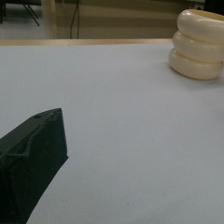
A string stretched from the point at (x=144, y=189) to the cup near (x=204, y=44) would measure 26 centimetres.
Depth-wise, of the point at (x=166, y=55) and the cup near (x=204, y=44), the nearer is the cup near (x=204, y=44).
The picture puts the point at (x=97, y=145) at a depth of 20 centimetres.
